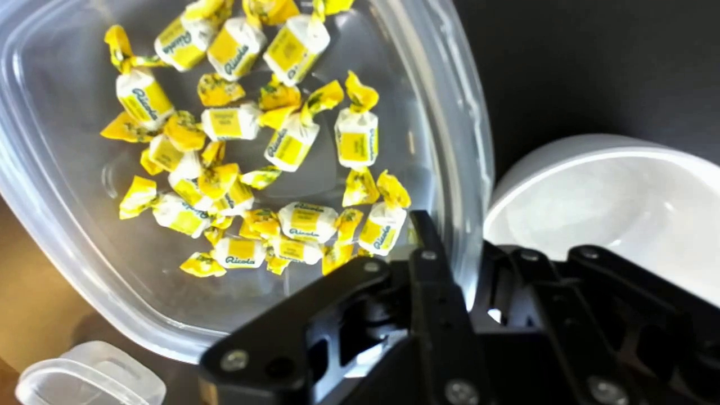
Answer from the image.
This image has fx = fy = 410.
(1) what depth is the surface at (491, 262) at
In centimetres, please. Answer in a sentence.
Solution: Seen from the camera, the surface at (491, 262) lies at a depth of 12.7 cm.
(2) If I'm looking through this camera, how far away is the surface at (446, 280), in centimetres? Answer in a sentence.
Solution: The distance from the camera to the surface at (446, 280) is 11.1 cm.
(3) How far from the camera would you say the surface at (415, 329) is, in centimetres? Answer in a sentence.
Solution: From the viewpoint of this photo, the surface at (415, 329) is 9.0 cm away.
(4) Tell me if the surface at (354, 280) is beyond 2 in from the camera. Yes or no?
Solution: yes
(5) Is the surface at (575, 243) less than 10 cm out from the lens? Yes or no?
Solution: no
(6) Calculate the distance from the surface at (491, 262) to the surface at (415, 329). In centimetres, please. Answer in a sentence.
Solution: Between the surface at (491, 262) and the surface at (415, 329), the distance is 4.8 cm.
